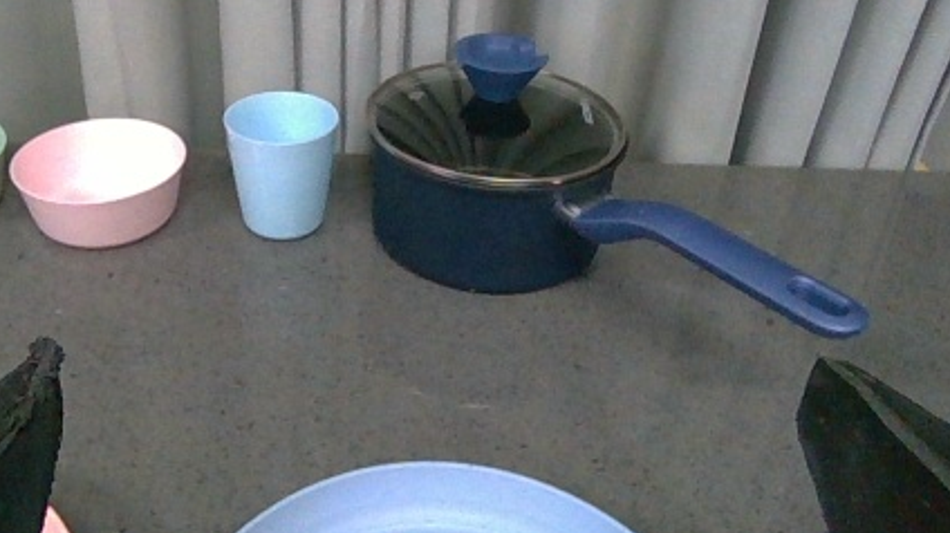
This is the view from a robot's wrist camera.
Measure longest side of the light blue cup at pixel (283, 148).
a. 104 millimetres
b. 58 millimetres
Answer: a.
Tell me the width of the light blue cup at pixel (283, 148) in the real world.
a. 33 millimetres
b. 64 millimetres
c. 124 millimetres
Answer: b.
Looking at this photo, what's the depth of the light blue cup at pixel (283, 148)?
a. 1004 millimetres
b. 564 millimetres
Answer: b.
